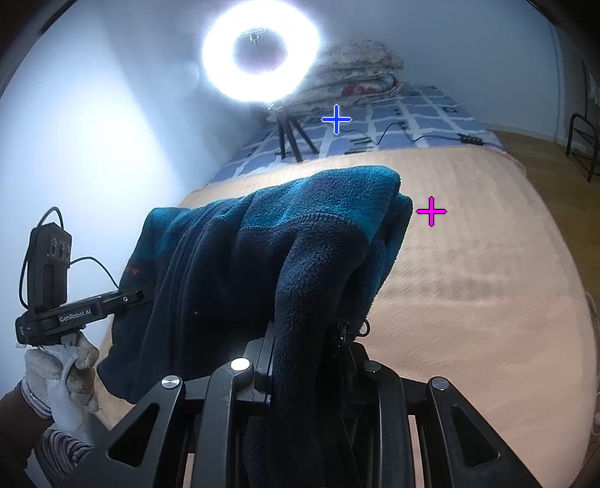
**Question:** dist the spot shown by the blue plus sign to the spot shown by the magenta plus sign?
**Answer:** 670 millimeters.

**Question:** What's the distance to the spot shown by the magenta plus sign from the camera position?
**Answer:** 335 millimeters.

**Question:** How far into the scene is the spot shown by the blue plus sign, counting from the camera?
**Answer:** 795 millimeters.

